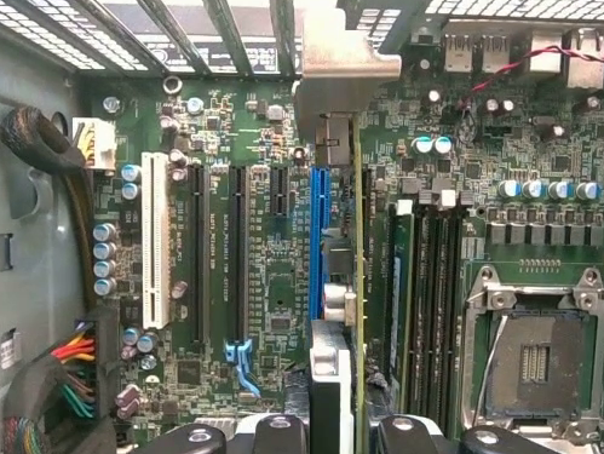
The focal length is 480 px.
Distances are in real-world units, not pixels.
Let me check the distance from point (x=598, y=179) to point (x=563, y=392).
About 4.5 inches.
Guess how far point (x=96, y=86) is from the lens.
About 9.4 inches.
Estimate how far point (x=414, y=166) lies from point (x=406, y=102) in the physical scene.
About 1.3 inches.
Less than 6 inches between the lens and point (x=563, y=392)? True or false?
False.
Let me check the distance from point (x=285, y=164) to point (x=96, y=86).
About 4.0 inches.
